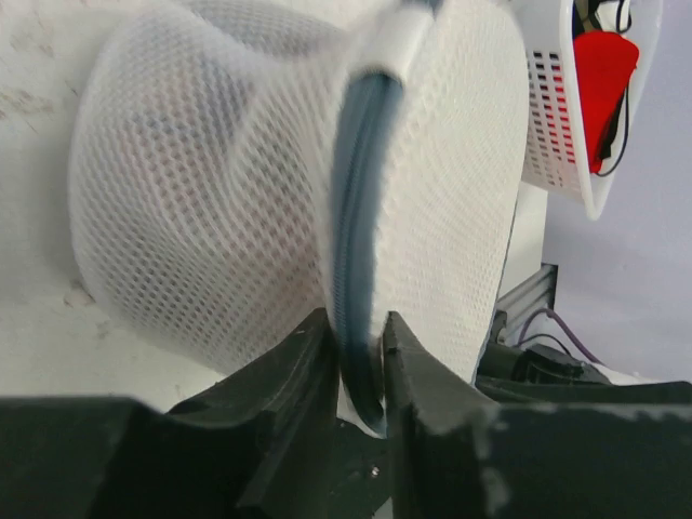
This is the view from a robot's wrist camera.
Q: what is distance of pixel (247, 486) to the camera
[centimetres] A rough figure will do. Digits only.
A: 7
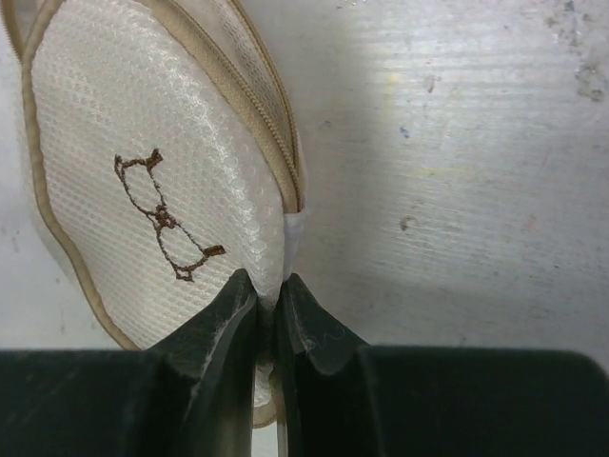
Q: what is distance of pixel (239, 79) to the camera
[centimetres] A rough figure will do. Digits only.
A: 11
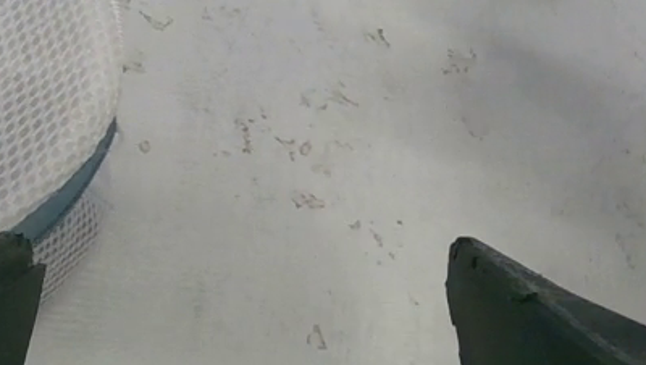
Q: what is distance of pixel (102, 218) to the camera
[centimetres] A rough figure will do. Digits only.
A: 35
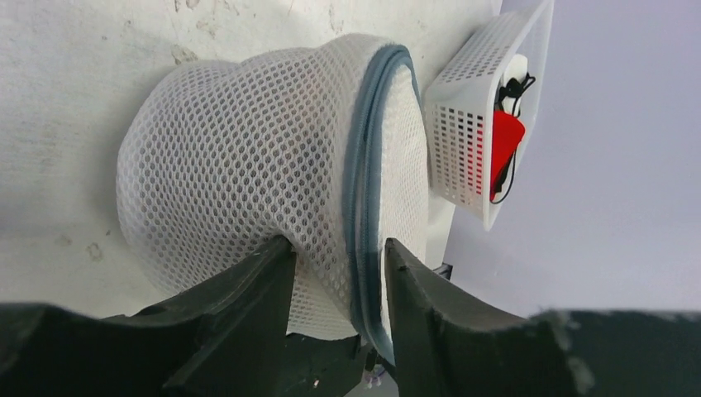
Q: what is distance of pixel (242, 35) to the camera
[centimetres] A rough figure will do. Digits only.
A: 24
